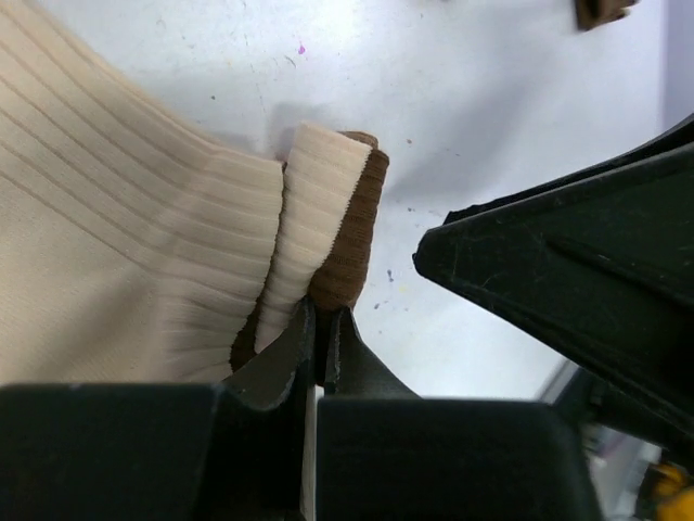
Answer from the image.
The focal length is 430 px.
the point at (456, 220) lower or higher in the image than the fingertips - higher
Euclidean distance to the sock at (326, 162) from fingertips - 0.052 m
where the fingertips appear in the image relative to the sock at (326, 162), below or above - below
